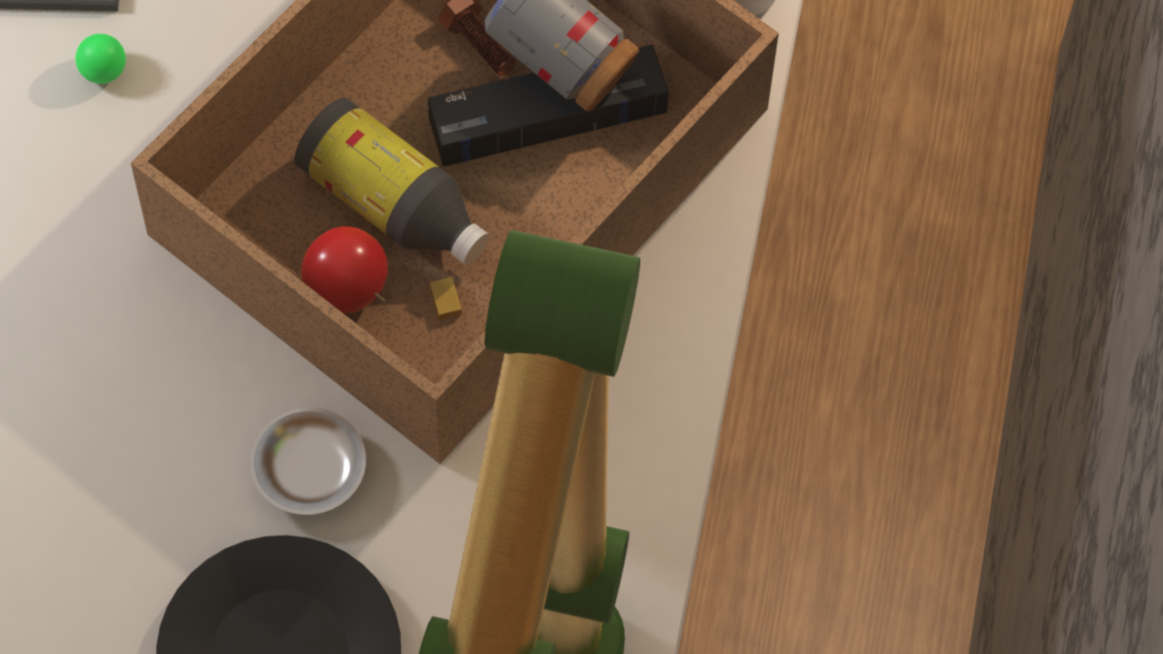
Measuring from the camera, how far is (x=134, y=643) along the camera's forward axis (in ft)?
7.71

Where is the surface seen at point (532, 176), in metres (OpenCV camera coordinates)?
(-0.038, -0.118, 2.517)

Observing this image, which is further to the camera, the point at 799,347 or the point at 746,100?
the point at 799,347

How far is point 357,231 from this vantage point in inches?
95.70

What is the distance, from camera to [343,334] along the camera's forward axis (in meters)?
2.34

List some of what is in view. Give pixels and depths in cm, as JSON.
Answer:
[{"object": "jar", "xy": [564, 45], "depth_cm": 244.6}, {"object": "bolt", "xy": [476, 33], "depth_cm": 254.3}]

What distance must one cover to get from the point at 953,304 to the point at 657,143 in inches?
41.53

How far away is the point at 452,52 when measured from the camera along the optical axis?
2.56 metres

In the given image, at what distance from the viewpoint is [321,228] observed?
2494 mm

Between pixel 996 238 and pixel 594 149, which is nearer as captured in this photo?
pixel 594 149

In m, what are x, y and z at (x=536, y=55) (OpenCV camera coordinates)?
(-0.035, -0.209, 2.456)

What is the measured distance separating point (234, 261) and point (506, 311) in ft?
2.45

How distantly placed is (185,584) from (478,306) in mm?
316

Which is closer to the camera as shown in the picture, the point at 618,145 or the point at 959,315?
the point at 618,145

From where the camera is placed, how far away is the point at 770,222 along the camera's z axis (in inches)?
140.09

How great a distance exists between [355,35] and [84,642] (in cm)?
54.3

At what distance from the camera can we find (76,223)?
2495 millimetres

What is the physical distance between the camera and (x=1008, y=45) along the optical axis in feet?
12.01
